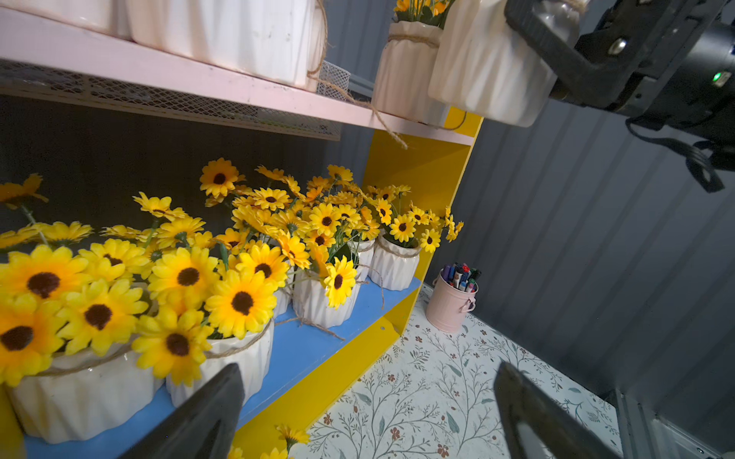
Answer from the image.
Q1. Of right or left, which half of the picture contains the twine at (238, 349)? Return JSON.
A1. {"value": "left"}

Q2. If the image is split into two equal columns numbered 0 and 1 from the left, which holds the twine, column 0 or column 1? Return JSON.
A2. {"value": "column 0"}

